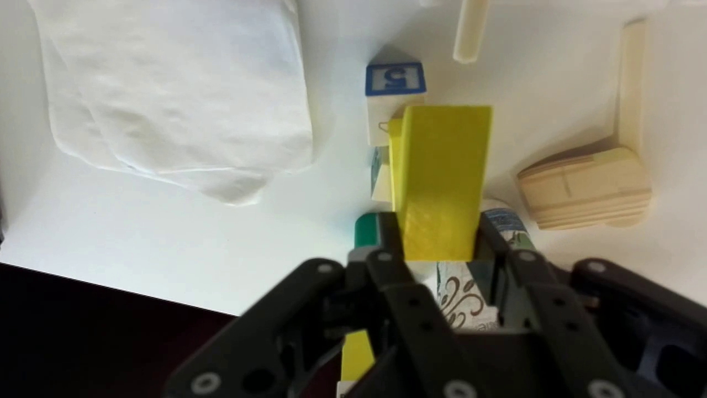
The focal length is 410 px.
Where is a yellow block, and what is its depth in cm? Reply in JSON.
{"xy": [440, 139], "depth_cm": 14.3}
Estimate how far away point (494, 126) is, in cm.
23.7
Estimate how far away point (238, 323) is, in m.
0.10
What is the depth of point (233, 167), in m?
0.26
